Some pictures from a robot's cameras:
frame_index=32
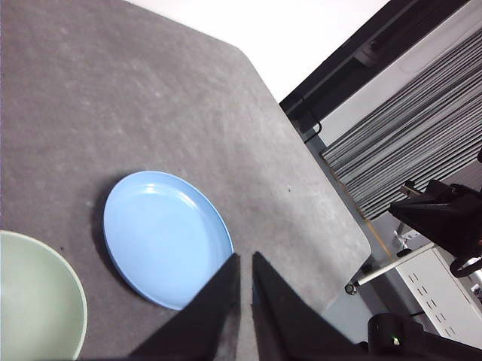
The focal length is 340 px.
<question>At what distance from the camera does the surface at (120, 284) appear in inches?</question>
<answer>approximately 15.0 in</answer>
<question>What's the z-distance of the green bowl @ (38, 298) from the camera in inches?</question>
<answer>approximately 12.2 in</answer>
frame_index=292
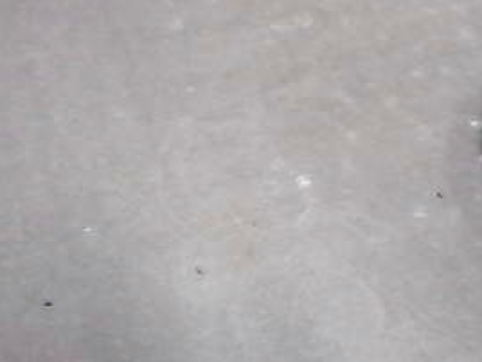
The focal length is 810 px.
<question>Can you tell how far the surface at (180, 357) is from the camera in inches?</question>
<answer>approximately 15.3 in</answer>
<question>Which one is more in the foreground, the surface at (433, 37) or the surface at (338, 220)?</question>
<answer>the surface at (338, 220)</answer>
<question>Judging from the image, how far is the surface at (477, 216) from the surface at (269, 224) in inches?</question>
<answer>approximately 4.7 in</answer>
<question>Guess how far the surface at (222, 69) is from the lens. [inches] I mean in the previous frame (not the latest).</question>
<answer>approximately 37.2 in</answer>
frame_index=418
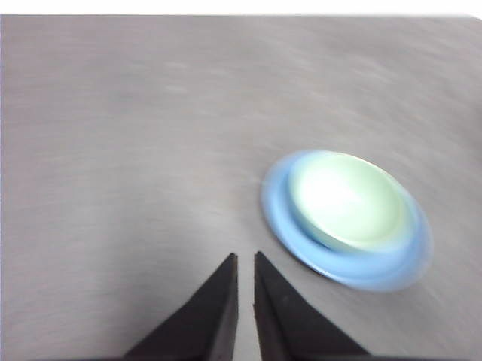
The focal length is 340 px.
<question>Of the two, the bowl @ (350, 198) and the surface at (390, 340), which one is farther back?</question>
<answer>the bowl @ (350, 198)</answer>
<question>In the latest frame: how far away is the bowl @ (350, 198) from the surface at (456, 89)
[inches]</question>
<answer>approximately 18.2 in</answer>
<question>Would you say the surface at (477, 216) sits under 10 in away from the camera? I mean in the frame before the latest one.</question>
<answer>no</answer>
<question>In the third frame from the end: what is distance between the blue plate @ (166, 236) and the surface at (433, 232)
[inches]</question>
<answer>approximately 12.7 in</answer>
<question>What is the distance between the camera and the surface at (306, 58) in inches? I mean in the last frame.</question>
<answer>approximately 28.0 in</answer>
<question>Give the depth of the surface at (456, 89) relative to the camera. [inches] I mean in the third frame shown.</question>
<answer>approximately 28.4 in</answer>
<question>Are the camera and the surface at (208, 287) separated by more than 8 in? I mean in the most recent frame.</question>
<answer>no</answer>
